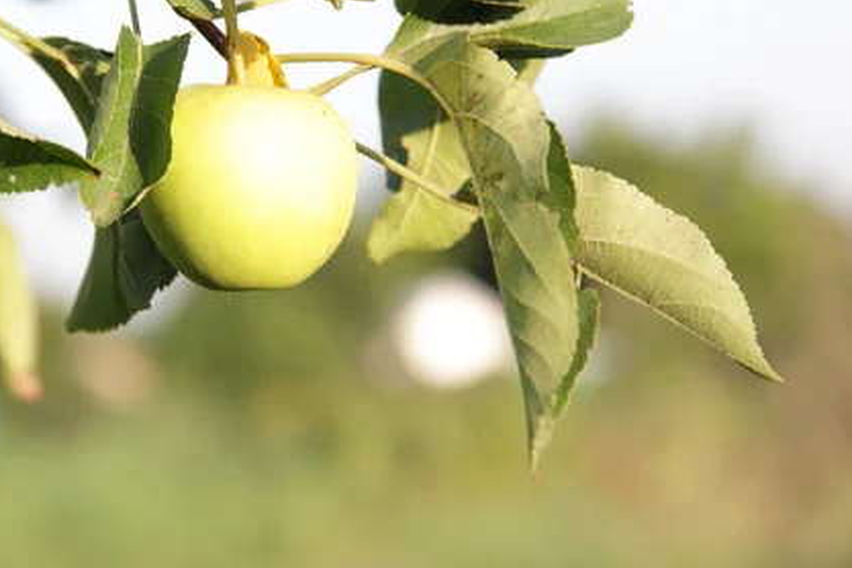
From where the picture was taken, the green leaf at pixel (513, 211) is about 603 millimeters away.
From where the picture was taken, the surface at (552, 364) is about 587 millimeters away.
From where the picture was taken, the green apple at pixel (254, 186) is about 623 millimeters away.
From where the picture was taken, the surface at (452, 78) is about 621 millimeters away.
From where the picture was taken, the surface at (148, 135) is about 602 millimeters away.
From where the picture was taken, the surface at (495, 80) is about 605 millimeters away.
